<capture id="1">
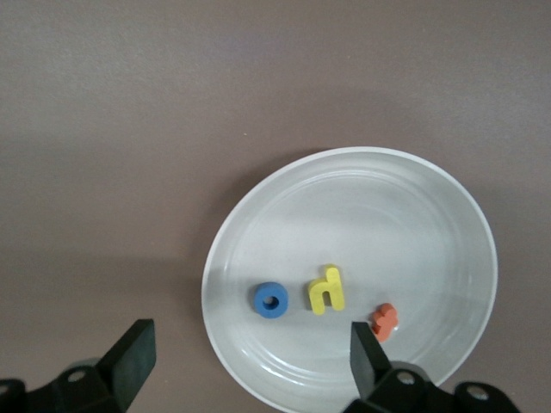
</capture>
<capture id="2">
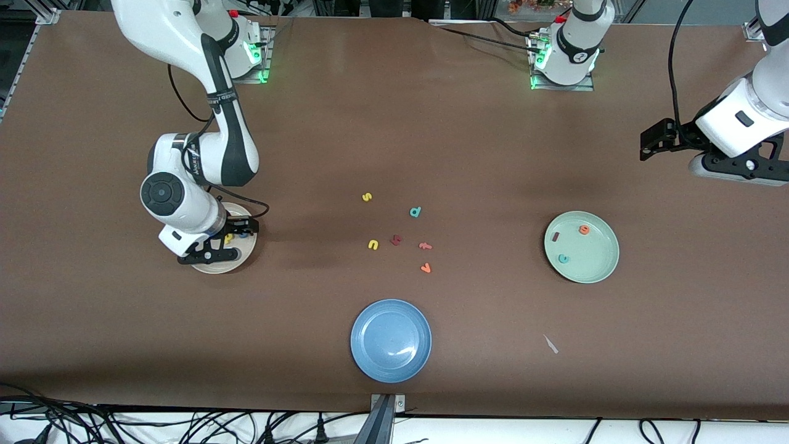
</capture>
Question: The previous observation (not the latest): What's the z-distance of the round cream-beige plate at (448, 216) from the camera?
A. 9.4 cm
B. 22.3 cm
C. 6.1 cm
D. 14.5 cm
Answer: B.

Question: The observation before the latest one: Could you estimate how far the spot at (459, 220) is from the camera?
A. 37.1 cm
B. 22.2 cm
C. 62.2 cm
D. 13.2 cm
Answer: B.

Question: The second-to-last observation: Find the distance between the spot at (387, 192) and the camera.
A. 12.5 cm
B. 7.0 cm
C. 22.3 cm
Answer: C.

